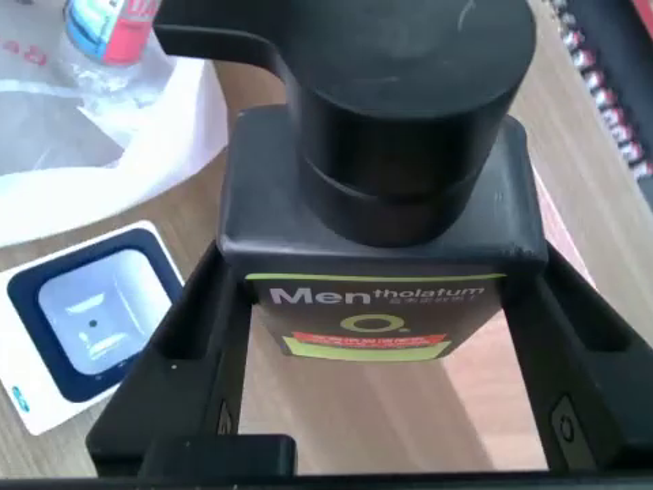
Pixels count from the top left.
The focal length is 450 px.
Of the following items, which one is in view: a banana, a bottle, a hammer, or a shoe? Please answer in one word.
Bottle
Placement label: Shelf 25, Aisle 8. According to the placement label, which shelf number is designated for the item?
Shelf 25.
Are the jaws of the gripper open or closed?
Open, with jaws apart.
Could you tell me how far apart the spot at column 172, row 282 and the black pump bottle at column 384, row 150 really are in cm?
25.2 centimetres.
Need depth of the black pump bottle at column 384, row 150 from the camera. Answer in cm.
5.7 centimetres.
Is the spot at column 172, row 282 nearer the camera than the spot at column 138, row 109 is?
Yes.
How far away does the spot at column 113, row 320 sit from the point where this was shot in cm?
24.3 centimetres.
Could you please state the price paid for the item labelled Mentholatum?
The price paid cannot be determined from this photo.
